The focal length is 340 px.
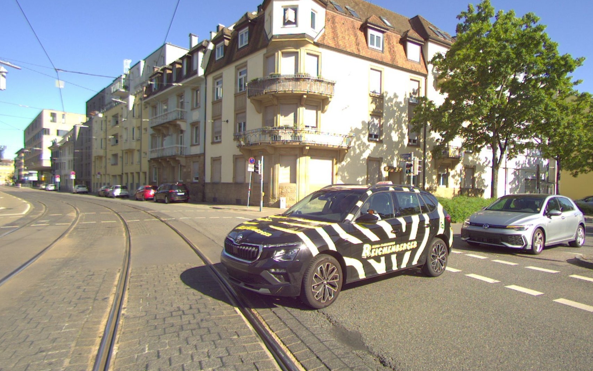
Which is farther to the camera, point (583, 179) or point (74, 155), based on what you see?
point (74, 155)

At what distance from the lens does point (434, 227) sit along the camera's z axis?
5.68 metres

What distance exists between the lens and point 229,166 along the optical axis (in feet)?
91.4

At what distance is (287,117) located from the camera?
2370 centimetres

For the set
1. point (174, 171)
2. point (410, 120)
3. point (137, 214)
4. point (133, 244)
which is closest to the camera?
point (133, 244)

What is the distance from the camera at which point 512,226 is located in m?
8.05

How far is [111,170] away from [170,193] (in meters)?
30.2

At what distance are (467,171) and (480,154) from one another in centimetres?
251

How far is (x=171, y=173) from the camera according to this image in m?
37.6

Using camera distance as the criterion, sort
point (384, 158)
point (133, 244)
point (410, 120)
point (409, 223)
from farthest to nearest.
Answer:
point (384, 158)
point (410, 120)
point (133, 244)
point (409, 223)

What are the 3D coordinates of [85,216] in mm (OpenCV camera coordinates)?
(-8632, 1217, 14260)

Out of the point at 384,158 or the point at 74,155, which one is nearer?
the point at 384,158

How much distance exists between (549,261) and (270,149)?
18636 millimetres

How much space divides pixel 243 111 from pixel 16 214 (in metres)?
15.7

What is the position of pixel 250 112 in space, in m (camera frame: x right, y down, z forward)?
(-3.46, -5.28, 25.79)

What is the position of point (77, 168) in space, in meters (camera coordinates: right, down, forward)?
(-43.92, -3.27, 70.28)

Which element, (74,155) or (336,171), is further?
(74,155)

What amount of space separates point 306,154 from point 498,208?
1585 centimetres

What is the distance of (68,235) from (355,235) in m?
8.25

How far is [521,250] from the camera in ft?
26.4

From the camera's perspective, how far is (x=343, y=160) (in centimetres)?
2520

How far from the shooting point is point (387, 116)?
27368 mm

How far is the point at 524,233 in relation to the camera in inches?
312
